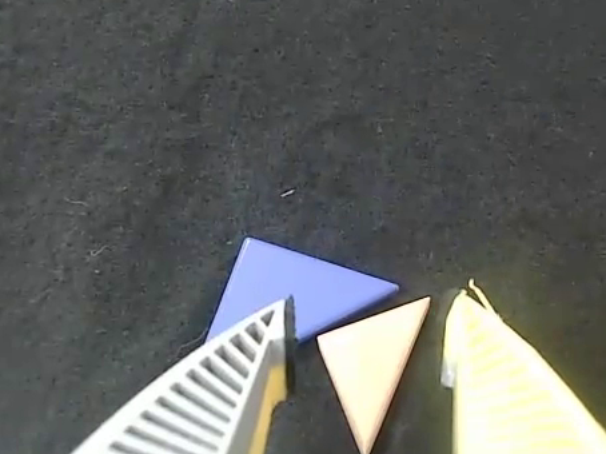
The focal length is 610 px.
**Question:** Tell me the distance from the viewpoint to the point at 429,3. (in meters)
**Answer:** 0.233 m

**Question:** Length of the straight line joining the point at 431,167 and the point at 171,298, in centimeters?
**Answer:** 9.2 cm

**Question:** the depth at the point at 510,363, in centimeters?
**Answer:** 10.6 cm

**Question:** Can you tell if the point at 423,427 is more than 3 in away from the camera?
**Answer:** yes

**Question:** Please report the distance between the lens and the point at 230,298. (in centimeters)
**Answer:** 17.1 cm

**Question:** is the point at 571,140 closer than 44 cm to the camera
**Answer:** yes

